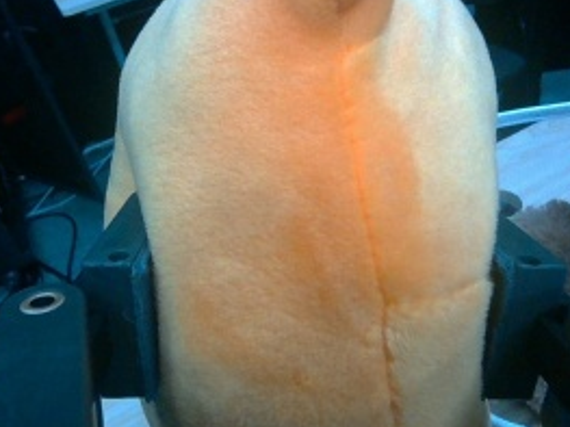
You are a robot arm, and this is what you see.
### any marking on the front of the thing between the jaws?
An orange stitched seam running down it

### Give me the depth of the orange plush toy at (308,211).
I'd say 68mm.

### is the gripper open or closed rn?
Partly open, jaws spread wide apart

### Tell me how far into the scene pixel (330,408) sits, measured from the camera.
72mm.

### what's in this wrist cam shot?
A soft, fuzzy orange-and-cream item, likely a plush toy, fills the view between two dark gripper jaws, with a dim, cluttered background behind it.

